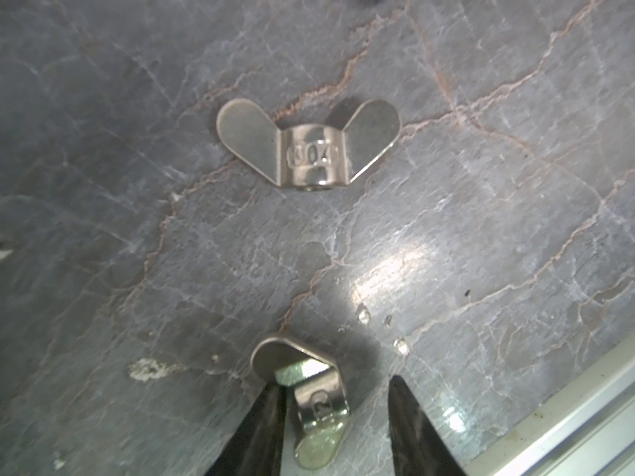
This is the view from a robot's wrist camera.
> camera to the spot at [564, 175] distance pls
10.6 centimeters.
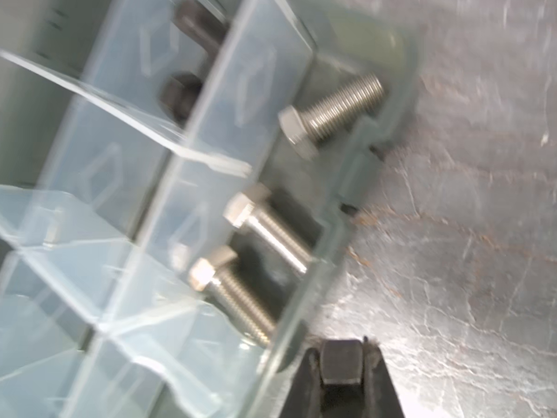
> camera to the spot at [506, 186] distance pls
12.3 centimeters.
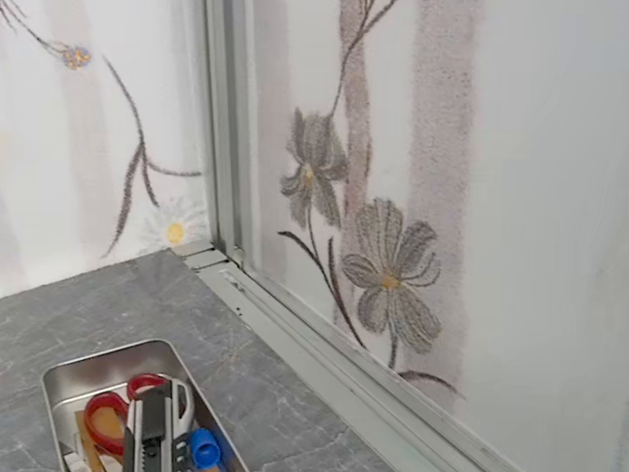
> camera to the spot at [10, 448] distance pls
33.0 centimeters.
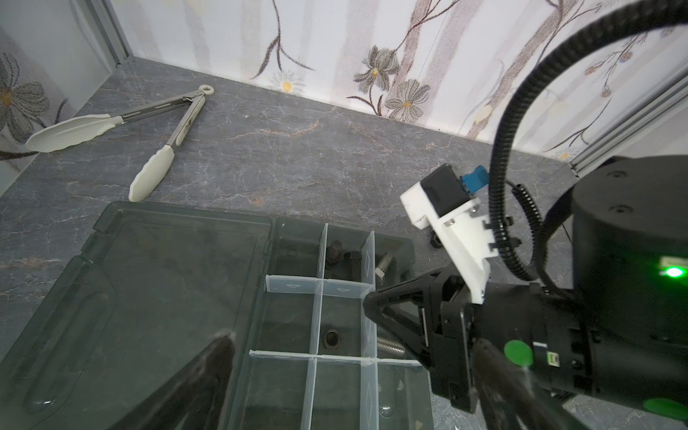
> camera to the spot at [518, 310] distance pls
14.9 centimeters.
